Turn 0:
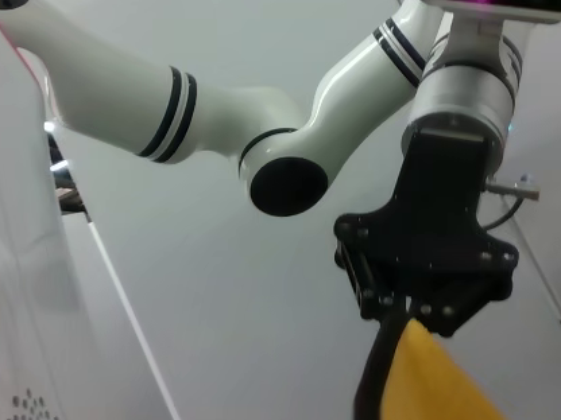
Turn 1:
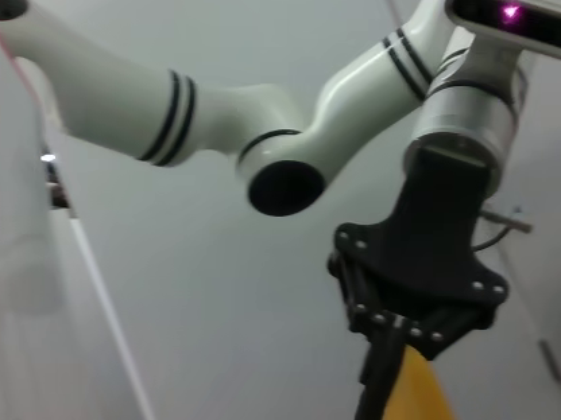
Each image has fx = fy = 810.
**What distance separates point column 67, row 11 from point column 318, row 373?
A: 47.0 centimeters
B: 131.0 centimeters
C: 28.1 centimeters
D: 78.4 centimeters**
A

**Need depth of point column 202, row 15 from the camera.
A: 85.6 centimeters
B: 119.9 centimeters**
A

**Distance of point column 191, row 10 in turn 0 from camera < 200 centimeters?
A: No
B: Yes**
B

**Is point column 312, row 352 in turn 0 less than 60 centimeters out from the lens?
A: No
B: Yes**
A

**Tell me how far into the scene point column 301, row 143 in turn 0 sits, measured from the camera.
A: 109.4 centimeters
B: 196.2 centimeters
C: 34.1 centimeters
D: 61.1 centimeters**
D

